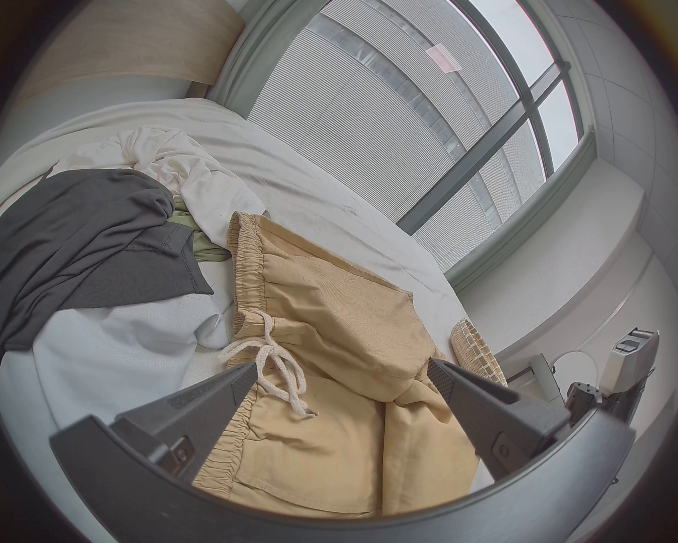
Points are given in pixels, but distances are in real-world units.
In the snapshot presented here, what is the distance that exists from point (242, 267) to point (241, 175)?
0.296 meters

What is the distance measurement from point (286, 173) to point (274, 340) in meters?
0.540

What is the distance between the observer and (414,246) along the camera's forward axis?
1.148 m

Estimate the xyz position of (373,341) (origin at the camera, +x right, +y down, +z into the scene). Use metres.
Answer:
(0.039, 0.076, 0.191)

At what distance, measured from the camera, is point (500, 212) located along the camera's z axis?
50.58 inches

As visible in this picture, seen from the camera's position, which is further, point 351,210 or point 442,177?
point 442,177

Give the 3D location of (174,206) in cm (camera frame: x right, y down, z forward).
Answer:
(-19.4, -7.8, 16.5)

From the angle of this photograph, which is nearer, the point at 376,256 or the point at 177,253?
the point at 177,253

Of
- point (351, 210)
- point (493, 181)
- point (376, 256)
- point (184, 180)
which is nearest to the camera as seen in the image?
point (184, 180)

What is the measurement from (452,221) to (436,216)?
17.6 centimetres

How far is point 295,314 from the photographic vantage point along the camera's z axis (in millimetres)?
176

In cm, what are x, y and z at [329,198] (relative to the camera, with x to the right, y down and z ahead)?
(-2.8, -26.2, 62.8)

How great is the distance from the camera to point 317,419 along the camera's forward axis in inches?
6.15

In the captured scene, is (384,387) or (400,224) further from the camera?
(400,224)

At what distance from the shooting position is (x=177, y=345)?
112 millimetres

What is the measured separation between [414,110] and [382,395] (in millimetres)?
1424

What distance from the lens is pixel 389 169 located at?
3.744 ft

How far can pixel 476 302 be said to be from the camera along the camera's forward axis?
1616 millimetres

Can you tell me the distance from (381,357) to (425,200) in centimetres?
143.0

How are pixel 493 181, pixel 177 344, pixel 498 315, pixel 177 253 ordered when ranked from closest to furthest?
pixel 177 344 → pixel 177 253 → pixel 493 181 → pixel 498 315

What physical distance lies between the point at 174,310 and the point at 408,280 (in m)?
0.618

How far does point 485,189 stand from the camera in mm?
1144

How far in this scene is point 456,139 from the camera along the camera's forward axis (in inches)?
39.28
